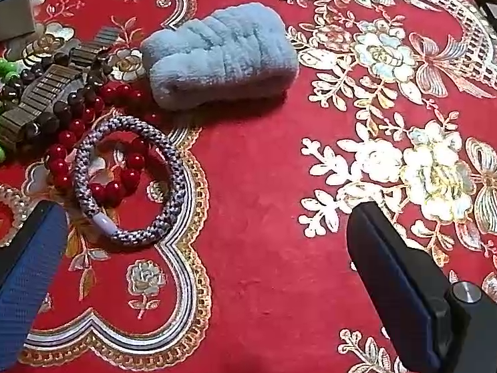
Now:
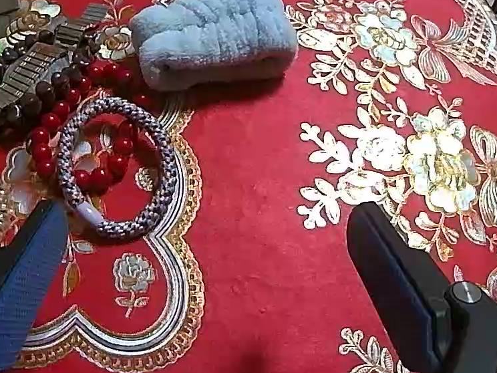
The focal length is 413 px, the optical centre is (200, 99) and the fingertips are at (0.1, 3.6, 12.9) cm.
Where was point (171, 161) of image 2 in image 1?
[180, 175]
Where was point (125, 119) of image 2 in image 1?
[137, 136]
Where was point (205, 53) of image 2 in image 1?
[211, 74]
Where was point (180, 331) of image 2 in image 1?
[188, 331]
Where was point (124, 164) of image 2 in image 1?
[136, 178]
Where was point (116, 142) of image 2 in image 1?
[129, 158]
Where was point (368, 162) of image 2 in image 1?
[366, 174]
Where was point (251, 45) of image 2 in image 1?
[254, 66]
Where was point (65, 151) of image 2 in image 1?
[81, 166]
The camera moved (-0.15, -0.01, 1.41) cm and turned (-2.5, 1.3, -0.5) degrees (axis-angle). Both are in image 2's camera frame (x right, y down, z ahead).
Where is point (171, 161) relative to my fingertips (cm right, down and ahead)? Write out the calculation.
Same point in image 1: (180, 175)
Lens distortion: small
Without the rotation = (180, 175) rotated by (2.5, -1.3, 0.5) degrees = (170, 156)
Shift in y = 156 - 161 = -5 px, too small to triangulate
Depth by eye ≈ 17.7 cm
Right of the camera = (x - centre x) * depth / focal length = (171 - 200) * 17.7 / 413 = -1.2 cm
Down from the camera = (y - centre y) * depth / focal length = (161 - 99) * 17.7 / 413 = 2.7 cm
Offset = (right, down, depth) - fingertips = (-1.2, 2.7, 17.7) - (0.1, 3.6, 12.9) = (-1.3, -0.9, 4.8) cm
Is that point where the fingertips would close? no
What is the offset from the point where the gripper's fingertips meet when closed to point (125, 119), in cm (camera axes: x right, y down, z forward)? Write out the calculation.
Same point in image 1: (137, 136)
Lens distortion: small
Without the rotation = (137, 136) rotated by (2.5, -1.3, 0.5) degrees = (127, 117)
Shift in x = 127 - 125 = 2 px, too small to triangulate
Depth by eye ≈ 19.1 cm
Right of the camera = (x - centre x) * depth / focal length = (125 - 200) * 19.1 / 413 = -3.5 cm
Down from the camera = (y - centre y) * depth / focal length = (119 - 99) * 19.1 / 413 = 0.9 cm
Offset = (right, down, depth) - fingertips = (-3.5, 0.9, 19.1) - (0.1, 3.6, 12.9) = (-3.6, -2.7, 6.2) cm
Is that point where the fingertips would close? no
